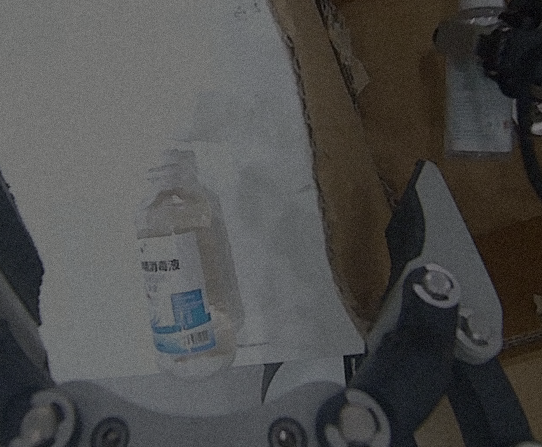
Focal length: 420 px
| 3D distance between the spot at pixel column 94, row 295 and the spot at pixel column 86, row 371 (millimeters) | 75 |
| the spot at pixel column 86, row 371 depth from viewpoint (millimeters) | 404 |
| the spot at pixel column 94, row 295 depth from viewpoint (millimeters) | 391 |
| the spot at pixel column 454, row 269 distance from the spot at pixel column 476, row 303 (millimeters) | 8 |
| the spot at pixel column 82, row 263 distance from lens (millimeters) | 386 |
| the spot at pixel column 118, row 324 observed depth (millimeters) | 396 |
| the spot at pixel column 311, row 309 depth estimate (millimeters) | 396 |
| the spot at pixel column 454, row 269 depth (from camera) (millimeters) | 97 |
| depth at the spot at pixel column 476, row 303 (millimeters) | 93 |
